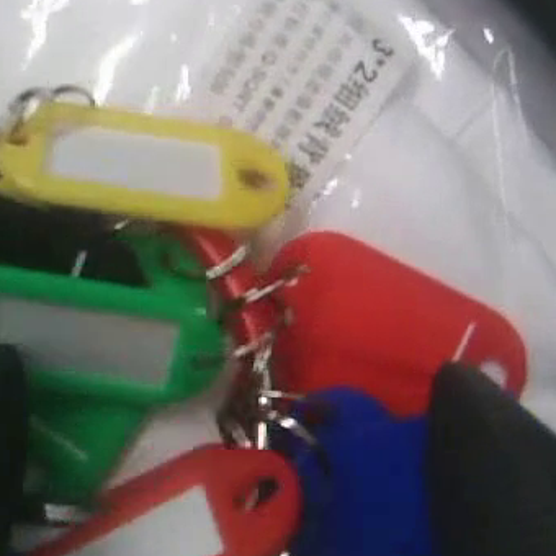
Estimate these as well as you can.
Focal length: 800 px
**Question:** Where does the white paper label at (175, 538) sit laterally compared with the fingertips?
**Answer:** left 0.7 cm

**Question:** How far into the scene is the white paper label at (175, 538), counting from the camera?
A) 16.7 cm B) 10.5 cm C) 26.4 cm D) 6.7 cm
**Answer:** B) 10.5 cm

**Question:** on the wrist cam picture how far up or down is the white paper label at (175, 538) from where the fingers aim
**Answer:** down 0.6 cm

